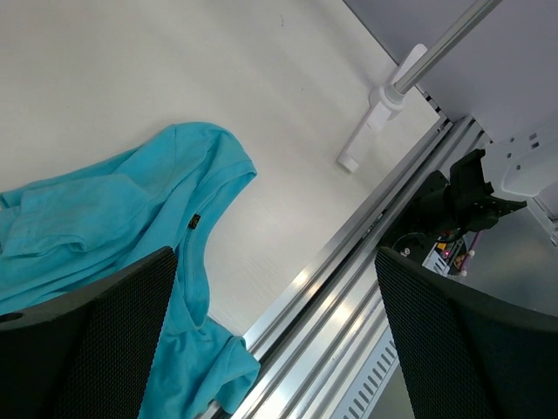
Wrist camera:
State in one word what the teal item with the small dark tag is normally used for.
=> Wearing
Is the small dark neck label seen at (195, 222) or is the teal t-shirt seen at (96, 209) the farther one from the camera?
=> The small dark neck label.
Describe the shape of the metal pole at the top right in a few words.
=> Long, straight and cylindrical
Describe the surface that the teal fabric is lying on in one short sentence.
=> It is lying on a smooth, off-white tabletop.
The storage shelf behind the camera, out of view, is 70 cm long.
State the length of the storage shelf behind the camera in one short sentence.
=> The storage shelf is 70 cm long.
